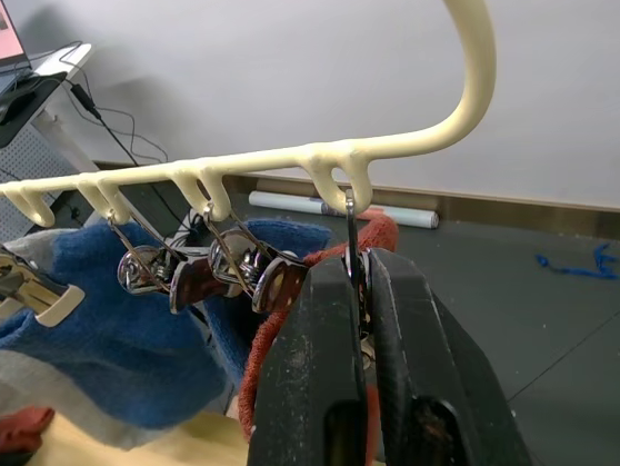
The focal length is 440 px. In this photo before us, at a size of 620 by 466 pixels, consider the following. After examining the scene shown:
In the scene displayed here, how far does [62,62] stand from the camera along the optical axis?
99.1 centimetres

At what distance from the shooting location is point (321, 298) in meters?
0.077

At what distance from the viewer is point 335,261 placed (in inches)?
3.59

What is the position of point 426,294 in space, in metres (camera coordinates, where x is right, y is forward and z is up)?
(0.020, 0.077, -0.011)

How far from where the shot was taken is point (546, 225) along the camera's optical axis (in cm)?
97.9

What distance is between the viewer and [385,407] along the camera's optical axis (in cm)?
6.7

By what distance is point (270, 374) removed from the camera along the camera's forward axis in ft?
0.218

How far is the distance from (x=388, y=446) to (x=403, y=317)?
0.76 inches

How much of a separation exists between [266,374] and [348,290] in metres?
0.021

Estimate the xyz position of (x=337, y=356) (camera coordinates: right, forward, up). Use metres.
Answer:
(0.004, 0.065, -0.018)

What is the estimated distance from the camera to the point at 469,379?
0.063 metres

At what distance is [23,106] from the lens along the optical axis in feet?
3.046

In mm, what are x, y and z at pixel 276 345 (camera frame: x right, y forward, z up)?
(-5, 71, -18)

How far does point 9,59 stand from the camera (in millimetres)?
1034
